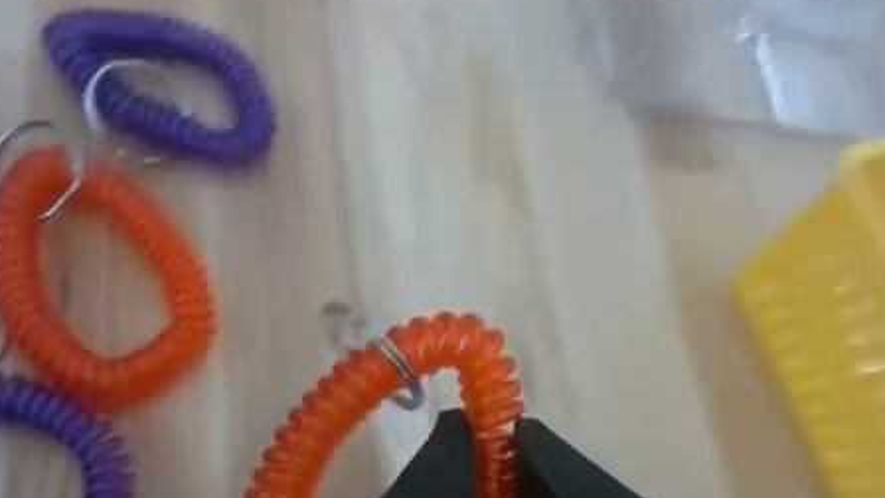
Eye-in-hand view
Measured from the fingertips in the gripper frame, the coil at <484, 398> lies 0.1 inches to the left, 0.3 inches up and 0.0 inches back.
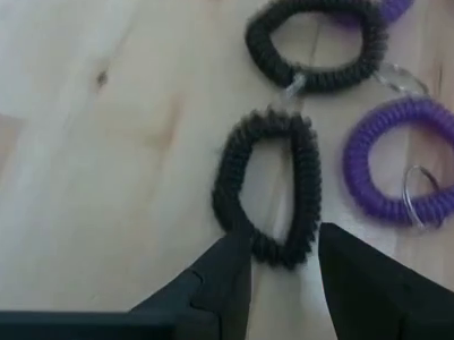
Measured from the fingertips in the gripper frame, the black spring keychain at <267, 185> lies 0.2 inches to the left, 0.2 inches up and 1.1 inches forward.
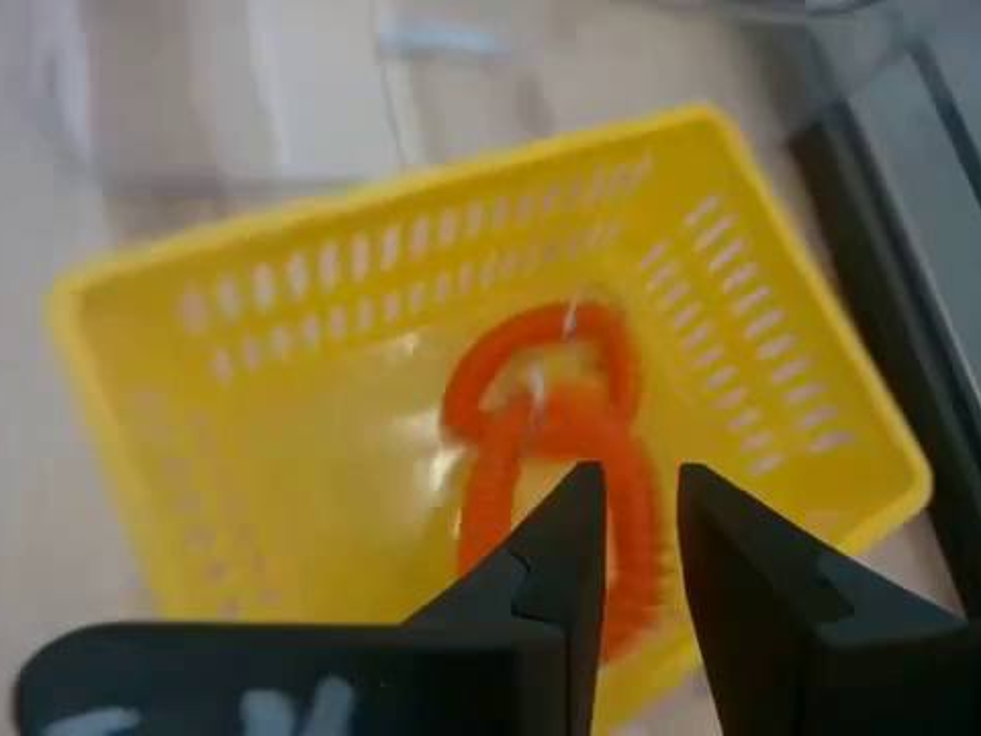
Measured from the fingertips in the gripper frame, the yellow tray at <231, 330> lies 3.3 inches to the left, 0.6 inches up and 1.6 inches forward.
